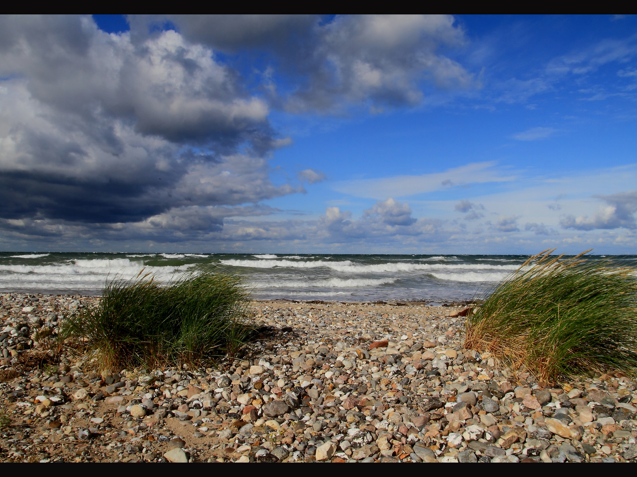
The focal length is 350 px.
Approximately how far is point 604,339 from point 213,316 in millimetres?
5391

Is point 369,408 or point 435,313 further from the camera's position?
point 435,313

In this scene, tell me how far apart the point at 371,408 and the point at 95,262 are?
35669 mm

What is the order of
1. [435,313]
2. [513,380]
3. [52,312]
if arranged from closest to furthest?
[513,380] → [52,312] → [435,313]

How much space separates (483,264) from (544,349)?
39.2m

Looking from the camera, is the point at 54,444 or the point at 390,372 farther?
the point at 390,372

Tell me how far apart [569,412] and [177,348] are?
4721mm

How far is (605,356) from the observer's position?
4428mm

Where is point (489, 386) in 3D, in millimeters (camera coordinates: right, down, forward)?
(2011, 1750, 4150)

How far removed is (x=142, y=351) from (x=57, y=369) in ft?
3.91

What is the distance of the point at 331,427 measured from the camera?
356 centimetres

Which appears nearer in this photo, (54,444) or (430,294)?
(54,444)

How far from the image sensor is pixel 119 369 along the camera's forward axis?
15.8 feet

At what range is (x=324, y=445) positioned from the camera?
3192 millimetres

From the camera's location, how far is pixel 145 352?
487 cm

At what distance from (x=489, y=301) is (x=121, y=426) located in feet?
16.0

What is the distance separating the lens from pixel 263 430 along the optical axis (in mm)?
3572

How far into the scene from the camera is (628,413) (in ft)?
11.7

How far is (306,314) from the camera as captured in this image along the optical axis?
1012 cm

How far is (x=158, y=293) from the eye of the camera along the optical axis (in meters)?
5.37

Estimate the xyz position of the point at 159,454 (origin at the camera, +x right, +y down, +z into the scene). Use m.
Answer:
(-1.42, 1.94, 3.19)

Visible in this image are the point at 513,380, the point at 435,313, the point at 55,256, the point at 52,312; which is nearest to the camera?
the point at 513,380

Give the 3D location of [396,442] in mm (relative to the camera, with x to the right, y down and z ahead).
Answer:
(725, 1907, 3289)
